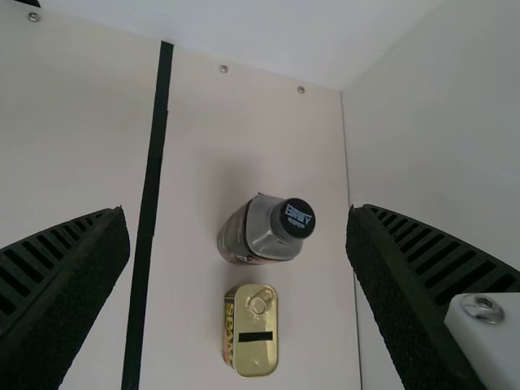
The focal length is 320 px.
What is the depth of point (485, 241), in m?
0.319
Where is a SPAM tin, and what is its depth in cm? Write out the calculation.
Pixel: (254, 329)
Edge pixels: (223, 330), (277, 330)
Size in pixels = 277 - 223 = 54 px
Physical size ≈ 6.4 cm
Depth = focal length · physical size / size in pixels = 320 · 6.4 / 54 = 37.9 cm
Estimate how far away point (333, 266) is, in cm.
48.5
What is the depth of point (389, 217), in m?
0.101
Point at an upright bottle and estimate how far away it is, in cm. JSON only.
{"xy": [265, 230], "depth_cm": 30.7}
